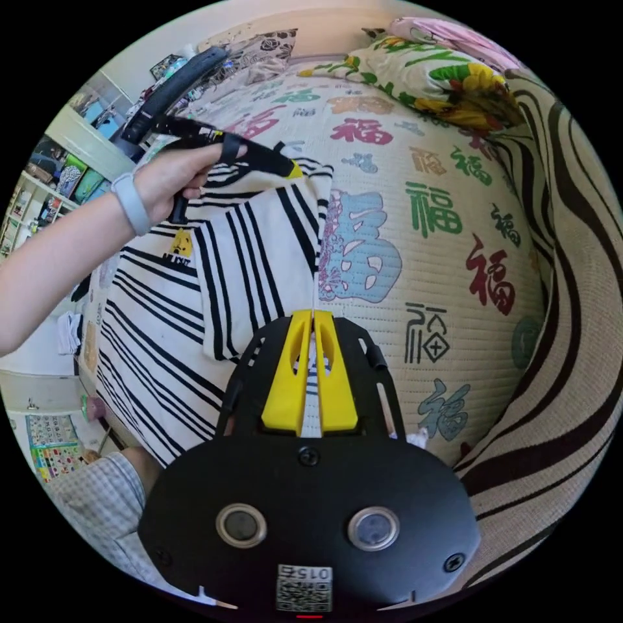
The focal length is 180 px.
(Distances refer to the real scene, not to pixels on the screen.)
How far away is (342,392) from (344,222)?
8.28 inches

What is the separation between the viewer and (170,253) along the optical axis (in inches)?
9.60

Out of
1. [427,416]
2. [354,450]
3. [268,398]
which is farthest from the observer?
[427,416]

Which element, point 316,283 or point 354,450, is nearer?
point 354,450

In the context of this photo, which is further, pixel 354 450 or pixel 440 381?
pixel 440 381

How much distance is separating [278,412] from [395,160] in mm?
367

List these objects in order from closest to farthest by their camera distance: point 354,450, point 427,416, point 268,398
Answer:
point 354,450
point 268,398
point 427,416

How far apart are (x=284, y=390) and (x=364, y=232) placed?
0.685ft

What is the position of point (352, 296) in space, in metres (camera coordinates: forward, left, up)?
(0.199, -0.044, 0.023)

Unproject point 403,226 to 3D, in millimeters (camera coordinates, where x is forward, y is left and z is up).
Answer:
(204, -119, 118)

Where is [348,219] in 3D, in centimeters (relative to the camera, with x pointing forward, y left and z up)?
(21.4, -4.7, 12.5)

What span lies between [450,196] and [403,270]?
0.18m

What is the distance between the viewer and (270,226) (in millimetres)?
216

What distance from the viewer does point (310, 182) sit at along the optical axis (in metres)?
0.22

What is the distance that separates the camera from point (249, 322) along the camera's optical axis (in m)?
0.20

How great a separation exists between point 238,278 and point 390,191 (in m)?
0.24

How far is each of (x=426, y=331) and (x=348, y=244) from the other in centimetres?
13.8

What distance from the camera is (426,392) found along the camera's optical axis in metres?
0.18

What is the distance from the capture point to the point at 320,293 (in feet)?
0.67

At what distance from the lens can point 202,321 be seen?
8.65 inches

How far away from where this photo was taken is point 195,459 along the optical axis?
0.131 ft

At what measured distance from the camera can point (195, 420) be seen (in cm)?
20.6

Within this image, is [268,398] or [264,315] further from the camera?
[264,315]
